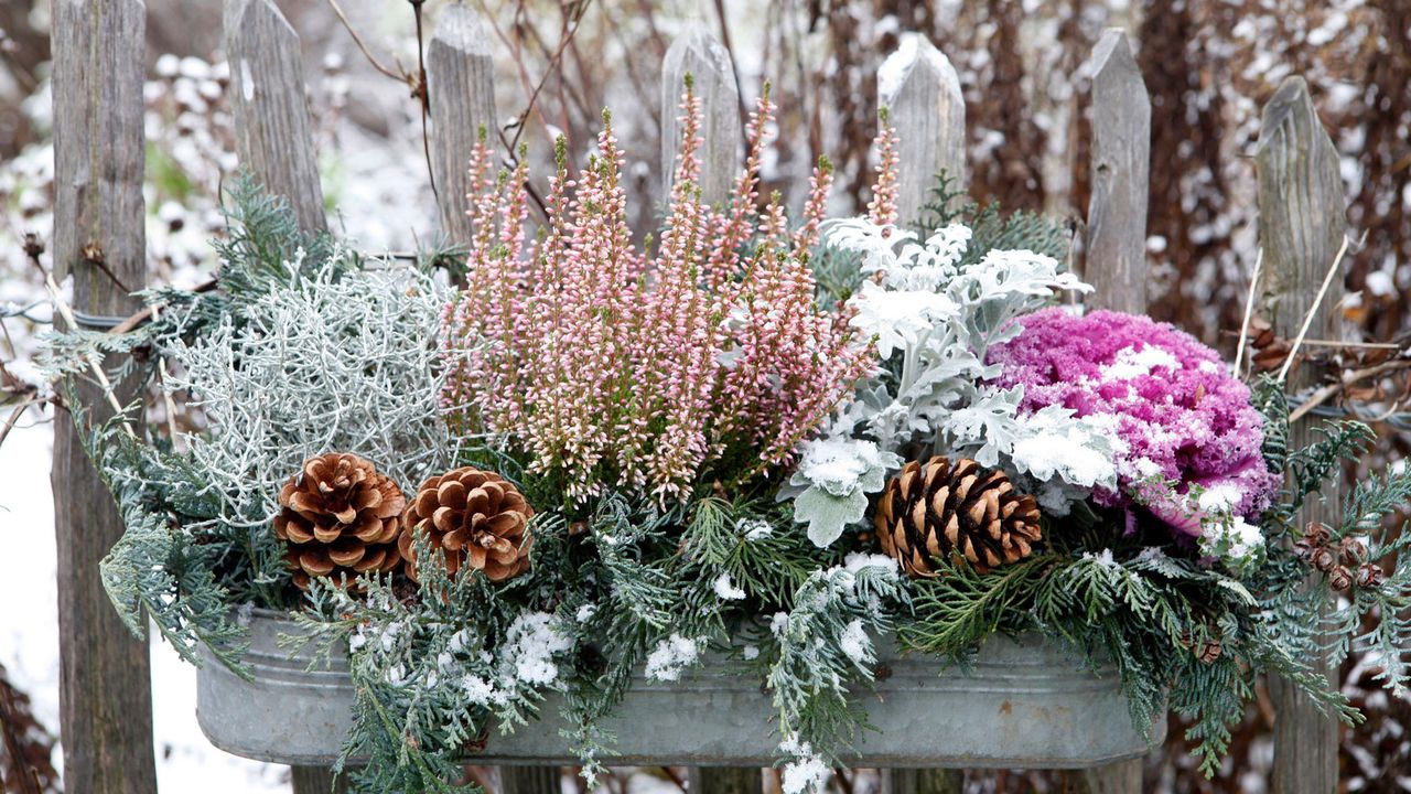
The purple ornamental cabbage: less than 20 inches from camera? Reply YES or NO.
NO
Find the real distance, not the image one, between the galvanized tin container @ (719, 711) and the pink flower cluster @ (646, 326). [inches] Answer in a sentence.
It comes to 9.3 inches.
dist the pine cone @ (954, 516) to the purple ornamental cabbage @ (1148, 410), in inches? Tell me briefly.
About 5.3 inches apart.
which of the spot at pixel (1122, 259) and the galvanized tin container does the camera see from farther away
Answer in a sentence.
It would be the spot at pixel (1122, 259).
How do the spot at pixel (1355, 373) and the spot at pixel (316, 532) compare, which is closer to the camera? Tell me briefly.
the spot at pixel (316, 532)
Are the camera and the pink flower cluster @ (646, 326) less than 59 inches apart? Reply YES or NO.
YES
